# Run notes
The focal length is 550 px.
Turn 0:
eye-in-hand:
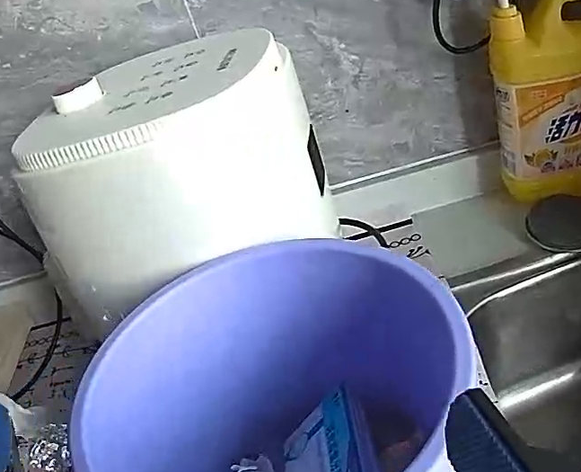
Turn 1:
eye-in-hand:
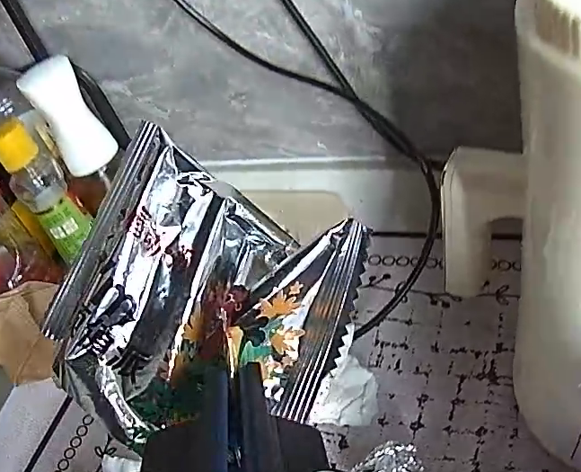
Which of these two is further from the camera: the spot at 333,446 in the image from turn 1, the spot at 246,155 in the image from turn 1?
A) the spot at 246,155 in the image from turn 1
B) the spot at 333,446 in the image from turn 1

A) the spot at 246,155 in the image from turn 1

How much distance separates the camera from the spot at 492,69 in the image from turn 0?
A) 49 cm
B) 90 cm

A) 49 cm

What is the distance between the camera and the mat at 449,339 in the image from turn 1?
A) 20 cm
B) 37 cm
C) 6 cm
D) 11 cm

B) 37 cm

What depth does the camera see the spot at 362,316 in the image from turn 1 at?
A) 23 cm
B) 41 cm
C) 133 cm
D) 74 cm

B) 41 cm

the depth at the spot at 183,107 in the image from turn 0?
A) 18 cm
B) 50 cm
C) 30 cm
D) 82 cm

C) 30 cm

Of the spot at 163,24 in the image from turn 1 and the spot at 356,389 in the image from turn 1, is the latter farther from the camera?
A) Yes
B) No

B) No

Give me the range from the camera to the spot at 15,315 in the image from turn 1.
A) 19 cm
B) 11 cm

A) 19 cm

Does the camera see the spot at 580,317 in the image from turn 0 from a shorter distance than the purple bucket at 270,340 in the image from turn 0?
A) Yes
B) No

B) No

